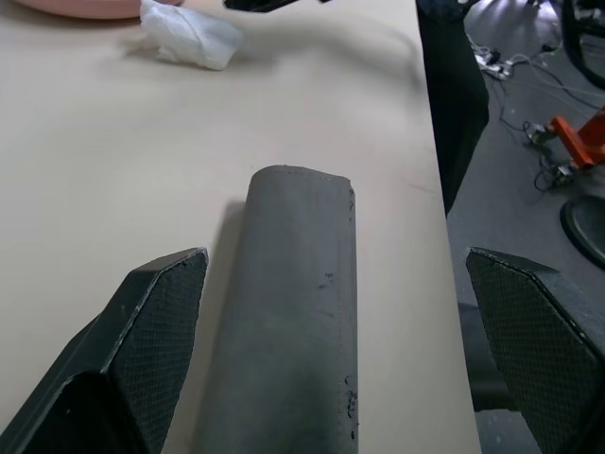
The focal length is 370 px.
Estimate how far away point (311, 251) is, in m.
0.16
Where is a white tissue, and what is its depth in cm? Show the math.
Location: (187, 35)
Endpoints: (141, 26), (236, 49)
Apparent size = √((236 − 141)² + (49 − 26)²) = 98 px
Actual size ≈ 7.2 cm
Distance = focal length × actual size / apparent size = 370 × 7.2 / 98 = 27.2 cm
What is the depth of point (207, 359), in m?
0.16
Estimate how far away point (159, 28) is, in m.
0.28
